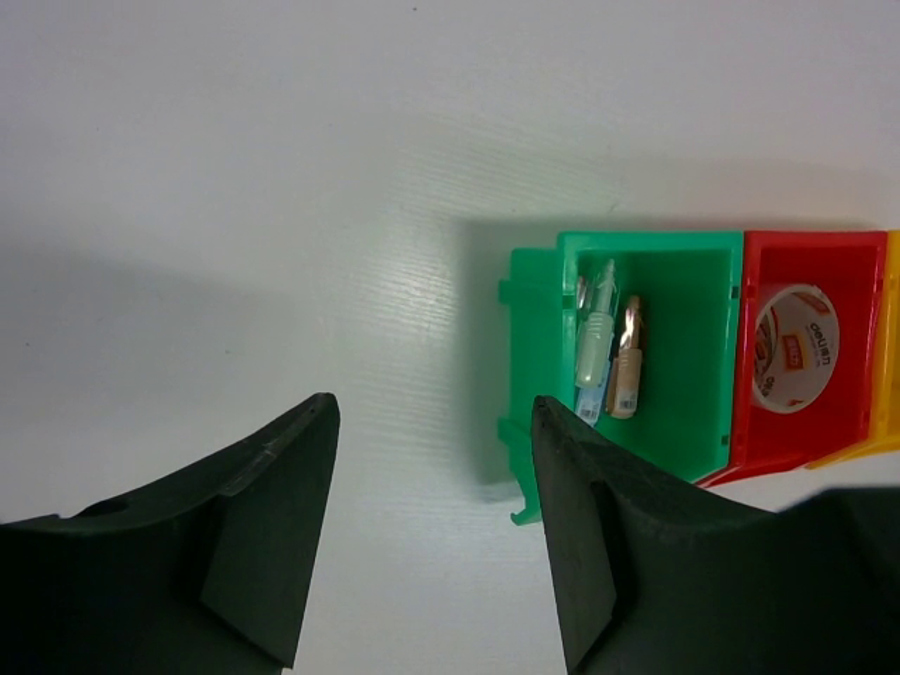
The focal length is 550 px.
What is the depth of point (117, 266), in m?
0.277
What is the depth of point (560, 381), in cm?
27.8
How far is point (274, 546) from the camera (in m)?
0.100
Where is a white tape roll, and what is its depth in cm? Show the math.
Location: (798, 333)
Edge pixels: (795, 411), (798, 285)
Apparent span = sqrt((798 - 795)^2 + (411 - 285)^2) = 126 px
Real span ≈ 8.7 cm
Depth = focal length * real span / apparent span = 550 * 8.7 / 126 = 38.0 cm
